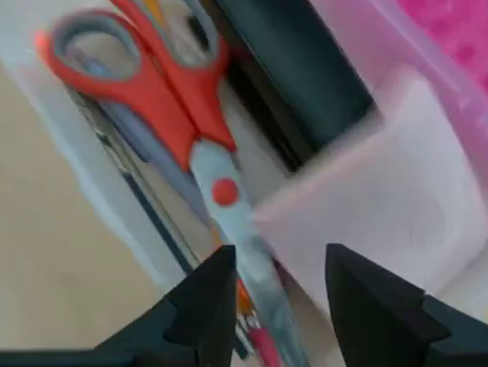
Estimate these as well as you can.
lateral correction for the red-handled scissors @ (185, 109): 3.4 cm to the left
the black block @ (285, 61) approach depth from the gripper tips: 4.0 cm
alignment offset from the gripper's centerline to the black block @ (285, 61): 0.1 cm to the right; 5.2 cm up
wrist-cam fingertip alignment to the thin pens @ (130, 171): 6.1 cm to the left; 0.7 cm up
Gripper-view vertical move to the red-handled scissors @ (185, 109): up
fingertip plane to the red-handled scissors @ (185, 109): 5.3 cm
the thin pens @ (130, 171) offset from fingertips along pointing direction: 6.5 cm
